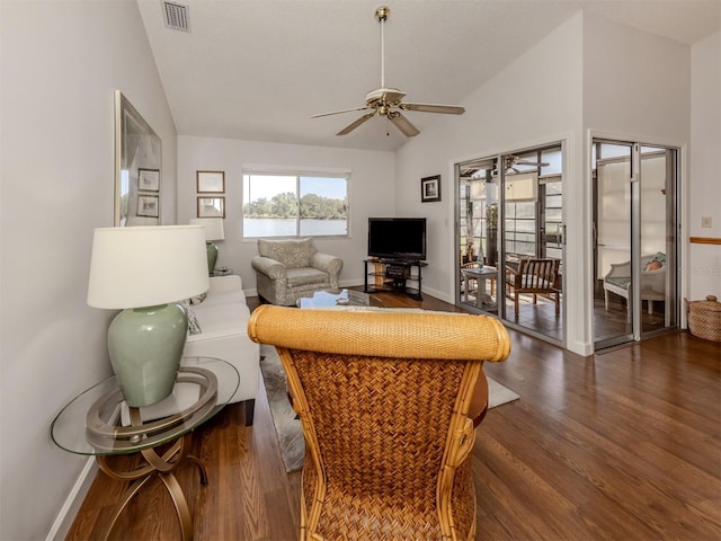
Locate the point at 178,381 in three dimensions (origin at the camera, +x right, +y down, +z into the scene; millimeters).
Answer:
(-801, 488, 1563)

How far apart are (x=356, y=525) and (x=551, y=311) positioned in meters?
3.36

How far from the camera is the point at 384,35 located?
3184mm

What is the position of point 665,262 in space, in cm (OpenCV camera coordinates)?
(301, -8, 351)

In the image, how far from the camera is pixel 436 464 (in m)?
0.97

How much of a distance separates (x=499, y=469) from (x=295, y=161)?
16.6 ft

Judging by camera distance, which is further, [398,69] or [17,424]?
[398,69]

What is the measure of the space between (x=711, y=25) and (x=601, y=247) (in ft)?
7.04

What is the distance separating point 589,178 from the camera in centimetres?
299

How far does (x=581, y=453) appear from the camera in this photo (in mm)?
1796

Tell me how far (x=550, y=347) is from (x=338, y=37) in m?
3.40

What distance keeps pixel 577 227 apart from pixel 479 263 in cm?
143

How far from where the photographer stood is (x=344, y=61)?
3.54 meters

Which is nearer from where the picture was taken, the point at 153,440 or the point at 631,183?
the point at 153,440

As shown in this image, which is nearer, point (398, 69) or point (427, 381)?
point (427, 381)

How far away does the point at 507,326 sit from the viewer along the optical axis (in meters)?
3.90

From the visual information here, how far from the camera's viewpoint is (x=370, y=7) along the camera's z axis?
283cm

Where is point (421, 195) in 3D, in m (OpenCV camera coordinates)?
(0.95, -1.16, 5.49)

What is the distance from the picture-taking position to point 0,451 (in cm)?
102

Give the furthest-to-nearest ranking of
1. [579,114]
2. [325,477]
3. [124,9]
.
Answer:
[579,114]
[124,9]
[325,477]

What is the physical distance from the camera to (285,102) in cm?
427

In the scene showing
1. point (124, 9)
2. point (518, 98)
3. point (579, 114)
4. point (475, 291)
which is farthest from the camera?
point (475, 291)

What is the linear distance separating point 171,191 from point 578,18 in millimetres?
4533
